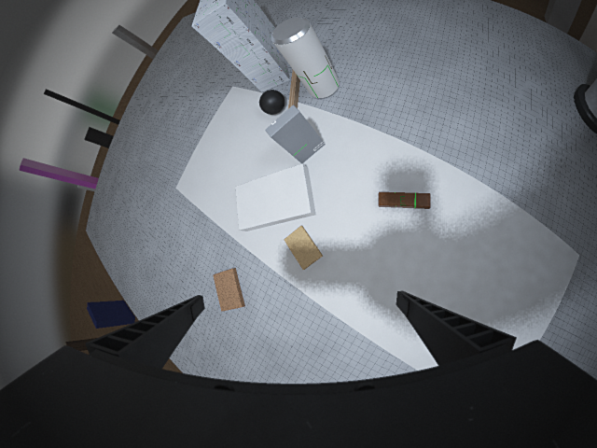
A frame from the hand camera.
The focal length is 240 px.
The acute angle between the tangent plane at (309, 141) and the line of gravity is 0 deg.
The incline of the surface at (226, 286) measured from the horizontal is 0 deg.
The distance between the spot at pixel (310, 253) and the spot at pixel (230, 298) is 5.9 inches.
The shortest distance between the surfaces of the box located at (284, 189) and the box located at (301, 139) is 0.4 inches.
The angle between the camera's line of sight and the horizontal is 65 deg.
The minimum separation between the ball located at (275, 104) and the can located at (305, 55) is 1.5 inches.
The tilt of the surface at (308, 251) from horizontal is 0 deg.
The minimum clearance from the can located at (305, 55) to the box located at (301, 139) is 2.8 inches.
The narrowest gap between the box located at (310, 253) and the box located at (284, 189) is 0.4 inches.
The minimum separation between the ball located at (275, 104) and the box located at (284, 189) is 4.2 inches.
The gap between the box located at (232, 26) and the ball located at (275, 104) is 1.3 inches.
